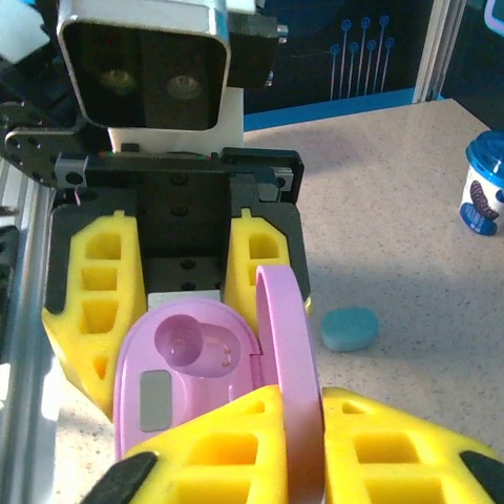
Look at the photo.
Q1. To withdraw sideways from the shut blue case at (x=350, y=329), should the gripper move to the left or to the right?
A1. left

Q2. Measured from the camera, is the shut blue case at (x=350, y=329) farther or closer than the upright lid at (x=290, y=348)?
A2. farther

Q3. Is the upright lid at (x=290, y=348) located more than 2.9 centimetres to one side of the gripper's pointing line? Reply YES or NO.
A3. NO

